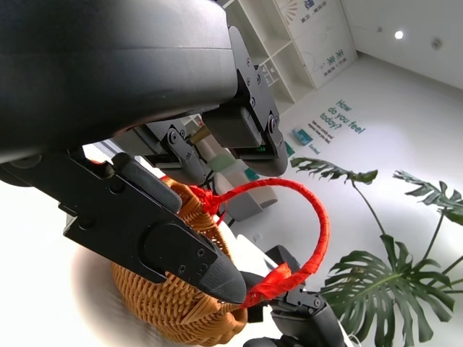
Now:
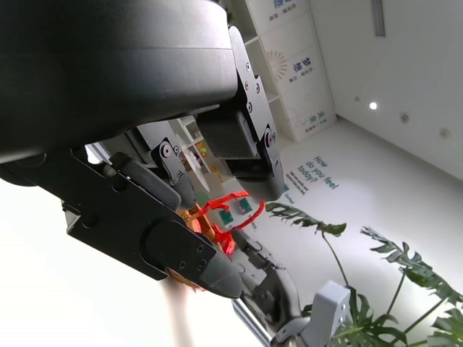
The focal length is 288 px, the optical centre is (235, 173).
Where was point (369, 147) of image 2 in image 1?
[396, 82]
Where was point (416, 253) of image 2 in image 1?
[455, 191]
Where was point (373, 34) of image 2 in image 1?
out of view
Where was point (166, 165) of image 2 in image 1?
moved
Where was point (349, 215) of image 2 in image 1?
[377, 159]
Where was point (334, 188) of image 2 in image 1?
[360, 132]
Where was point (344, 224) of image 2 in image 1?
[375, 171]
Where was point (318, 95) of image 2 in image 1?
[335, 33]
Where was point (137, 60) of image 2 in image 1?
on the gripper
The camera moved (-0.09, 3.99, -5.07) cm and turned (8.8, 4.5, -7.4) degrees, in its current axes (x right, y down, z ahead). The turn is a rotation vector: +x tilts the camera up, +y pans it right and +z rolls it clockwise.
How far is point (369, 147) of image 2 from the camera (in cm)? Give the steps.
In image 1: (396, 82)
Lens distortion: small
With the camera's turn undone = (396, 82) rotated by (-8.8, -4.5, 7.4) degrees = (370, 150)
Disparity in y = 150 − 147 = 3 px, too small to triangulate
Depth by eye ≈ 375.2 cm
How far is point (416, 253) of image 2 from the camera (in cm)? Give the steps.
In image 1: (455, 191)
Lens distortion: small
With the camera's turn undone = (455, 191) rotated by (-8.8, -4.5, 7.4) degrees = (420, 260)
Disparity in y = 260 − 253 = 7 px, too small to triangulate
Depth by eye ≈ 221.4 cm
